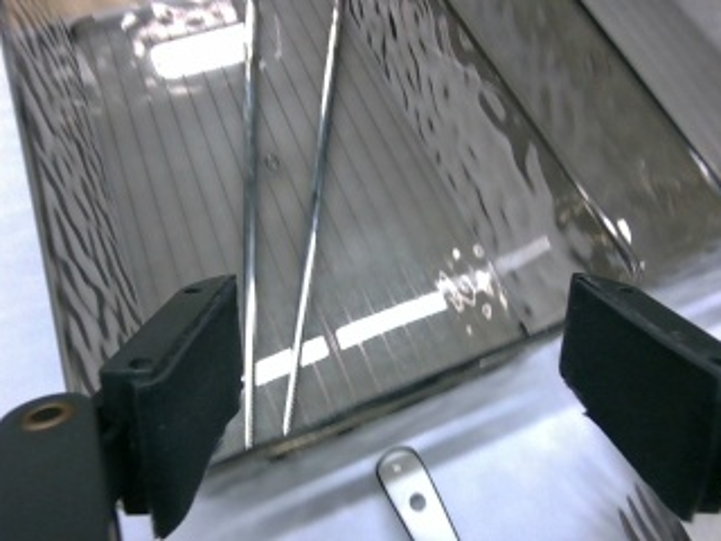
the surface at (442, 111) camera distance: 21 centimeters
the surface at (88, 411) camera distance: 7 centimeters
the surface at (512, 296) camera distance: 21 centimeters
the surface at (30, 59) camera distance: 18 centimeters
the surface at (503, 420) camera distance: 19 centimeters
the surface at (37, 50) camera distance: 19 centimeters
